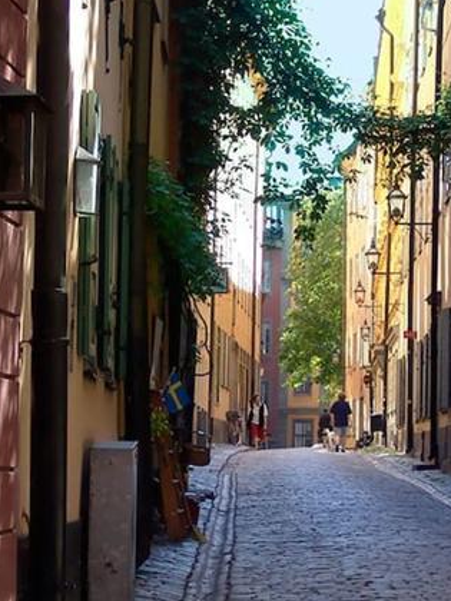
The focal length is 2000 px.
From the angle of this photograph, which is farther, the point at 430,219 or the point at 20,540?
the point at 430,219

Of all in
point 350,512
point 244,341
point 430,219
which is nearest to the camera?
point 350,512

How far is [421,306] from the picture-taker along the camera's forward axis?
147 ft

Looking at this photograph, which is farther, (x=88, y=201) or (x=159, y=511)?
(x=159, y=511)

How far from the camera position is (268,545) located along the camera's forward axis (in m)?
17.4

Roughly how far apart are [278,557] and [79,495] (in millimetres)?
5386

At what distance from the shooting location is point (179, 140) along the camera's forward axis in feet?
75.0

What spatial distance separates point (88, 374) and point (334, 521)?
27.5 feet

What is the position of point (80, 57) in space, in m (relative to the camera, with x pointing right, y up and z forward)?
(-0.82, 1.38, 11.49)

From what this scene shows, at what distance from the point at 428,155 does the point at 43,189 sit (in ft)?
52.7

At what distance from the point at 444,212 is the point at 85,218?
27.4 m

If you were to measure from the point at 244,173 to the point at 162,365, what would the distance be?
615cm

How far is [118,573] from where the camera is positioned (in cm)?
1105

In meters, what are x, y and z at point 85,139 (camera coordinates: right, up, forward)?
(-0.81, 0.93, 11.65)

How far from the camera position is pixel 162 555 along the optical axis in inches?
632

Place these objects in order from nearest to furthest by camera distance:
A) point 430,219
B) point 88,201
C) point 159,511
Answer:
point 88,201
point 159,511
point 430,219

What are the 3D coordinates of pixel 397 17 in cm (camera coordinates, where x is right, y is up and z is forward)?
(504, 830, 5888)

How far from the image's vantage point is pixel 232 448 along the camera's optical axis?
47670 millimetres

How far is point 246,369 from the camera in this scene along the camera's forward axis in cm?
7028

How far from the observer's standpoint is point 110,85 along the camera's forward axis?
14331 mm

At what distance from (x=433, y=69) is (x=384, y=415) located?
16.7 metres

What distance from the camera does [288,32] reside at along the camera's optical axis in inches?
892

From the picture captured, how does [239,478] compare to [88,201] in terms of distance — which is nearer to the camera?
[88,201]
